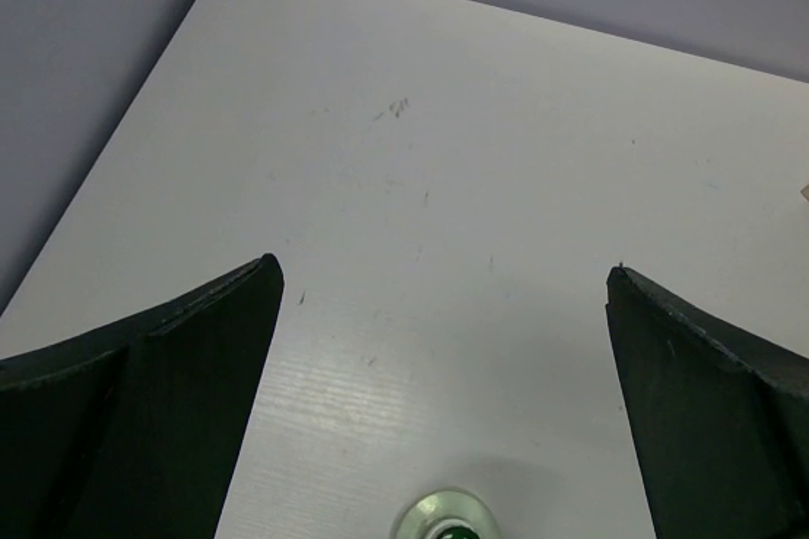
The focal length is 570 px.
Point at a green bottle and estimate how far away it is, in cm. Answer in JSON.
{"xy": [449, 522], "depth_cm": 27.8}
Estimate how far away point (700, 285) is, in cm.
52.6
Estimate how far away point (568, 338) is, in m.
0.489
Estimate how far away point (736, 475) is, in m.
0.079
